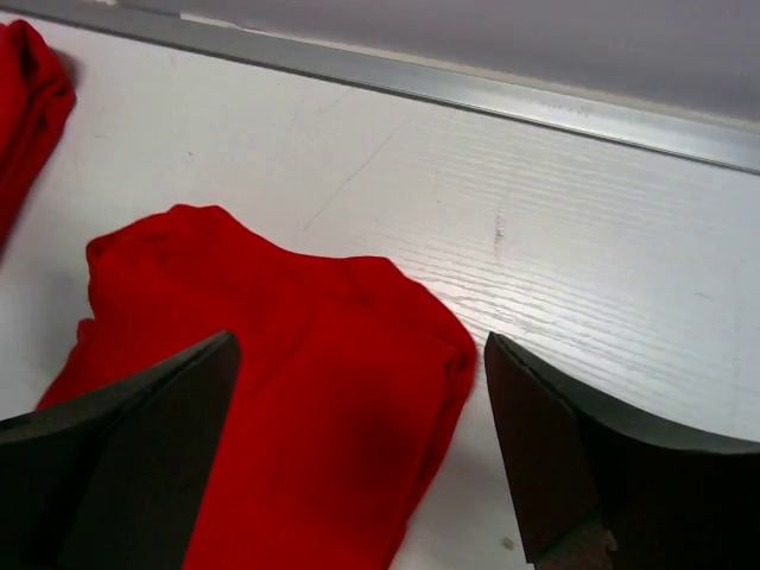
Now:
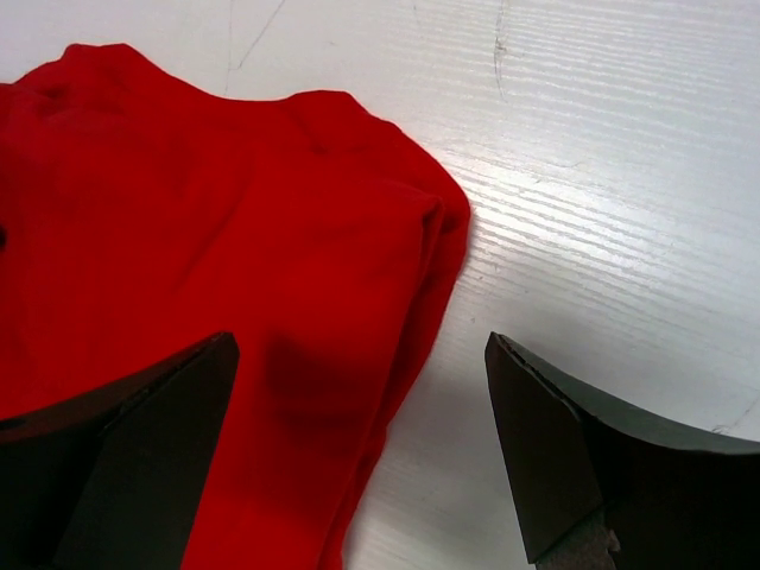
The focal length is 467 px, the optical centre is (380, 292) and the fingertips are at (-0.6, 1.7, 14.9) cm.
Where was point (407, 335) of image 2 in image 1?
[427, 445]
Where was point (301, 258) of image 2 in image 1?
[352, 385]
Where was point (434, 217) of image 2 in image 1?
[452, 362]
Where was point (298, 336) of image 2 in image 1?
[347, 445]
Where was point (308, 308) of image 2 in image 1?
[355, 423]
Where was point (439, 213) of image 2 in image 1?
[456, 359]
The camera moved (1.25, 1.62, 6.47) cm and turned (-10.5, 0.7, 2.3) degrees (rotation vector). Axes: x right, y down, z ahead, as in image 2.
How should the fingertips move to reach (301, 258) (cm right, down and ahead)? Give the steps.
Match in image 1: (352, 385)
Lens distortion: small
Corrected for the turn = (352, 385) rotated by (10.5, -0.7, -2.3) degrees = (349, 299)
Disparity in x = 349 − 301 = 48 px
Pixels from centre = 349 − 380 = -31 px
Depth = (focal length × move right − pixels from centre × move ahead) / disparity = (467 × 1.25 − (-31) × 6.47) / 48 = (583.75 − (-200.57)) / 48 = 784.32 / 48 = 16.3 cm
Right of the camera = (x − centre x) × depth / focal length = (301 − 380) × 16.3 / 467 = -2.8 cm
Down from the camera = (y − centre y) × depth / focal length = (258 − 292) × 16.3 / 467 = -1.2 cm
From the fingertips = (right, down, depth) − fingertips = (-2.8, -1.2, 16.3) − (-0.6, 1.7, 14.9) = (-2.2, -2.9, 1.4) cm
Between the fingers? no
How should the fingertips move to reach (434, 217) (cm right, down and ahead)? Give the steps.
Match in image 1: (452, 362)
Lens distortion: small
Corrected for the turn = (452, 362) rotated by (10.5, -0.7, -2.3) degrees = (446, 273)
Disparity in y = 273 − 217 = 56 px
Pixels from centre = 273 − 292 = -19 px
Depth = (focal length × move down − pixels from centre × move ahead) / disparity = (467 × 1.62 − (-19) × 6.47) / 56 = (756.54 − (-122.93)) / 56 = 879.47 / 56 = 15.7 cm
Right of the camera = (x − centre x) × depth / focal length = (434 − 380) × 15.7 / 467 = 1.8 cm
Down from the camera = (y − centre y) × depth / focal length = (217 − 292) × 15.7 / 467 = -2.5 cm
From the fingertips = (right, down, depth) − fingertips = (1.8, -2.5, 15.7) − (-0.6, 1.7, 14.9) = (2.4, -4.2, 0.8) cm
Between the fingers? no
